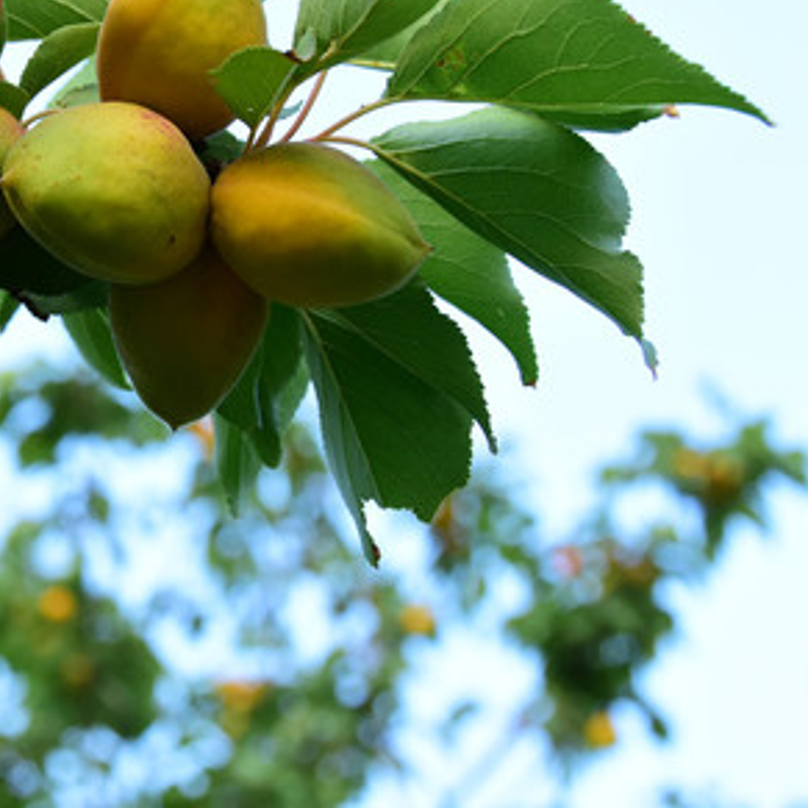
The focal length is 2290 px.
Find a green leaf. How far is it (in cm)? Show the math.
Position in the image: (548, 51)
Opposite edges: (415, 34), (764, 118)
Span in the image = √((764 − 415)² + (118 − 34)²) = 359 px
Actual span ≈ 7.7 cm
Distance = focal length × actual span ÷ span in the image = 2290 × 7.7 ÷ 359 = 49.1 cm
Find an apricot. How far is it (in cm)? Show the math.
Position in the image: (312, 226)
Opposite edges: (212, 192), (420, 262)
Span in the image = √((420 − 212)² + (262 − 192)²) = 219 px
Actual span ≈ 4.5 cm
Distance = focal length × actual span ÷ span in the image = 2290 × 4.5 ÷ 219 = 47.1 cm
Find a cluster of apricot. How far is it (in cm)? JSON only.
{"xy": [93, 223], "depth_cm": 46.2}
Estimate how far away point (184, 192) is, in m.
0.473
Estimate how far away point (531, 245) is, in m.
0.515
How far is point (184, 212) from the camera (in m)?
0.474
